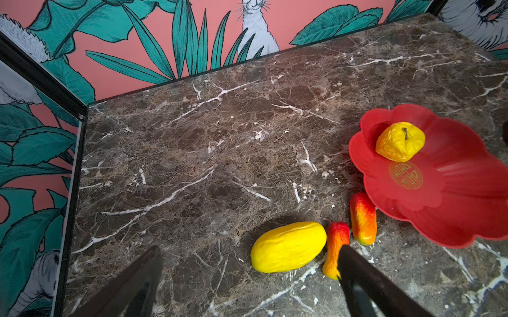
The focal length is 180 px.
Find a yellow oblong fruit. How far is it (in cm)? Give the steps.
Pixel: (288, 247)
Endpoints: (251, 258), (326, 237)
Apparent size = sqrt((326 - 251)**2 + (258 - 237)**2) = 78 px
True size ~ 12.2 cm
Depth = focal length * true size / apparent size = 180 * 12.2 / 78 = 28.2 cm
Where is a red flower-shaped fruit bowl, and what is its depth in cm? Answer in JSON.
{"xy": [443, 190], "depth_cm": 32.2}
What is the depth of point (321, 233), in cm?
28.2
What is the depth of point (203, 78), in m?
0.53
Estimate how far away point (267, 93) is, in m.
0.48
